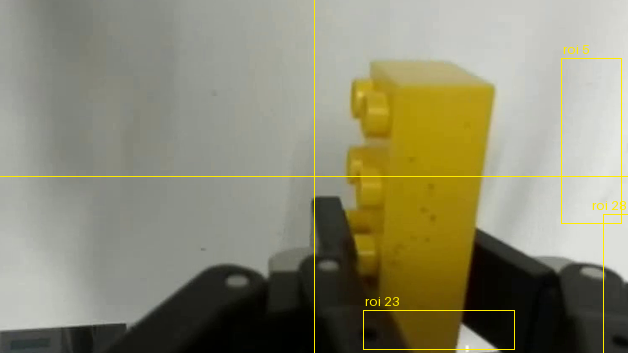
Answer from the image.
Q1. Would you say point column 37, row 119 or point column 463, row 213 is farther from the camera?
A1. point column 37, row 119

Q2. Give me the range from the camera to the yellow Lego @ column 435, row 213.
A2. 5.1 inches

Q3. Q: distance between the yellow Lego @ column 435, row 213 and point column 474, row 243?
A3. 0.7 inches

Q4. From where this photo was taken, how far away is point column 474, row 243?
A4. 5.6 inches

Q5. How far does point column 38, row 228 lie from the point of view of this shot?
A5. 8.8 inches

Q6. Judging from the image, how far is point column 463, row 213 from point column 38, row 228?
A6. 6.5 inches

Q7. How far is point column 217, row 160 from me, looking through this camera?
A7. 8.8 inches

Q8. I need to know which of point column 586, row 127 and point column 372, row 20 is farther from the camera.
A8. point column 586, row 127

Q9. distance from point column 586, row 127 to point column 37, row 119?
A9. 8.0 inches

